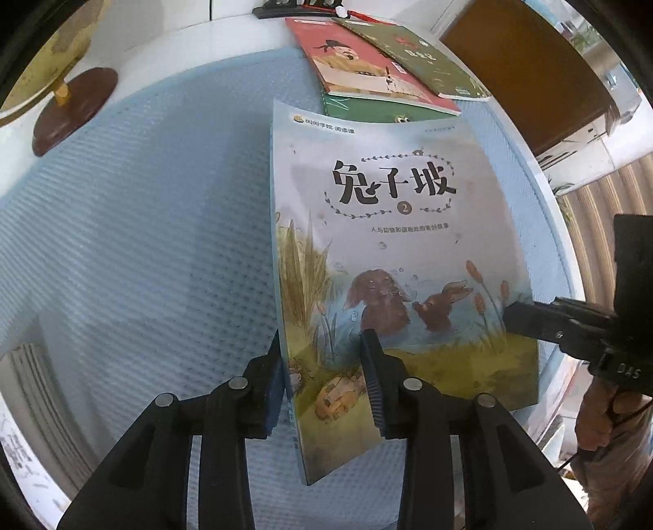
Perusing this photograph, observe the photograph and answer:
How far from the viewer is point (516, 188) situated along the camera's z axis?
227 millimetres

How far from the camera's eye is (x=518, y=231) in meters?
0.211

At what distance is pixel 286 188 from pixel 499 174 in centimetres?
24.5

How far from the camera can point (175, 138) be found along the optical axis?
14.0cm

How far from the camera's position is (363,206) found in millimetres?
154

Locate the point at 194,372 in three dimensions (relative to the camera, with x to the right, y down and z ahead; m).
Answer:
(-0.074, 0.058, 0.121)

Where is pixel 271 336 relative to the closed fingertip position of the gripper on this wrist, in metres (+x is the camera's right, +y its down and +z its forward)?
(-0.030, 0.003, 0.005)

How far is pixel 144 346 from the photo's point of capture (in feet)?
0.376

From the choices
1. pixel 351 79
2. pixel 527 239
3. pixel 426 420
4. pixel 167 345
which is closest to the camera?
pixel 426 420

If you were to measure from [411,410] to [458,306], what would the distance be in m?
0.086

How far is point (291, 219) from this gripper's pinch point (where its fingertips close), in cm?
6.5

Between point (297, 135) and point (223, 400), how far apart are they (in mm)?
156

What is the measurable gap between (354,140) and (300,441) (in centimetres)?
19.0

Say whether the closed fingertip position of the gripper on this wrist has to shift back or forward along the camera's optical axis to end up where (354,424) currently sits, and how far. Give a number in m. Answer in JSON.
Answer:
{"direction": "back", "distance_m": 0.024}

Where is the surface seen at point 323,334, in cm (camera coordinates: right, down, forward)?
(0.0, 3.1, 11.9)

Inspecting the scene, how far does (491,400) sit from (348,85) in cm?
24.7

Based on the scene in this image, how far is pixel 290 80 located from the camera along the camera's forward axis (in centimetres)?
17.8

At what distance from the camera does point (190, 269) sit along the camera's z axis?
0.427 feet

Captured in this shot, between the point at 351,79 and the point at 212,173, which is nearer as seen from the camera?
the point at 212,173

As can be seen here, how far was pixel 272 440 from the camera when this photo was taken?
0.404ft

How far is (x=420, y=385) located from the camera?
7.5 cm

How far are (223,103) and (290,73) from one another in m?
0.076

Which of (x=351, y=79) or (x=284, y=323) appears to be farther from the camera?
(x=351, y=79)

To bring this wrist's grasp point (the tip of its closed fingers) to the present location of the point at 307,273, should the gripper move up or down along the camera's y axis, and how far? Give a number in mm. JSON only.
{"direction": "up", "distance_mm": 33}

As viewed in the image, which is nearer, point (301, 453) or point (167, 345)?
point (301, 453)

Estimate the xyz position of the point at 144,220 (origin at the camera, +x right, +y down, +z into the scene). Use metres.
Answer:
(-0.113, -0.032, 0.126)

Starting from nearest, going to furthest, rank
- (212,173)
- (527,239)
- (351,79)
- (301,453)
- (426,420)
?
(426,420) → (301,453) → (212,173) → (351,79) → (527,239)
